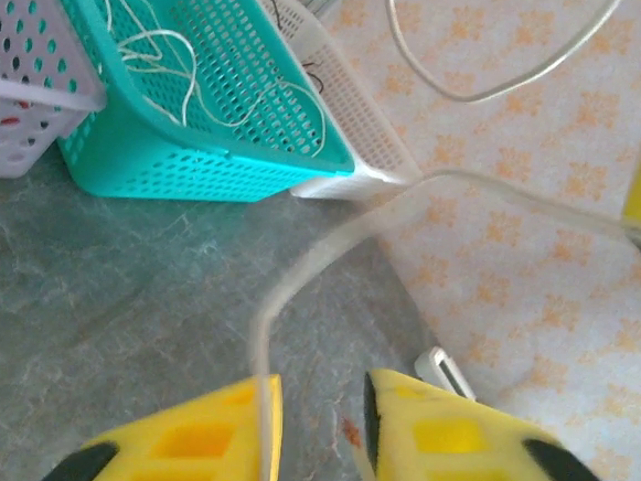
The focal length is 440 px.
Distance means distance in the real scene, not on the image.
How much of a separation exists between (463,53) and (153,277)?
1.848 ft

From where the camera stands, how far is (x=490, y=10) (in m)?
0.62

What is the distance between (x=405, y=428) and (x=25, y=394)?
209 mm

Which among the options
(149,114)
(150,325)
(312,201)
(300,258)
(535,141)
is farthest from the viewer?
(535,141)

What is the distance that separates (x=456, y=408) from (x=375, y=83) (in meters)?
0.70

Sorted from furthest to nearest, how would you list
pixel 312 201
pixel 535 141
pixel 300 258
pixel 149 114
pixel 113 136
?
pixel 535 141
pixel 312 201
pixel 300 258
pixel 113 136
pixel 149 114

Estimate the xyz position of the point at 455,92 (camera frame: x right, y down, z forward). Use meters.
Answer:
(0.204, -0.225, 0.652)

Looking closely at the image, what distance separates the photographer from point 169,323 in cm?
28.9

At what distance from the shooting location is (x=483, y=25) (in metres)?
0.62

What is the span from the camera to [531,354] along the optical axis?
64.0 cm

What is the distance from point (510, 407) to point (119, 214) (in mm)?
623

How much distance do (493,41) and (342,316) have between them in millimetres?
461

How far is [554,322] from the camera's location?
0.62 metres

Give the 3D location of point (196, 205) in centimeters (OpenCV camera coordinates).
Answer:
(-10.7, -3.0, 37.6)

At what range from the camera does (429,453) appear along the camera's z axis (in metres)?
0.06

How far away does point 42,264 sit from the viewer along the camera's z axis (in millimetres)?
243

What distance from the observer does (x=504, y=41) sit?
613 mm

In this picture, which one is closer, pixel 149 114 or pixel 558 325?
pixel 149 114

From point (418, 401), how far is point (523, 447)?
0.02 m

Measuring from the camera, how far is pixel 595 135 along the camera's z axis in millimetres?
576

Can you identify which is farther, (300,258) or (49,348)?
(300,258)

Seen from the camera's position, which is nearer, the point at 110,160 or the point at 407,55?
the point at 110,160

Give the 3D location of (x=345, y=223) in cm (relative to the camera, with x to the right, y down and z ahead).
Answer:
(3.6, -2.4, 61.4)
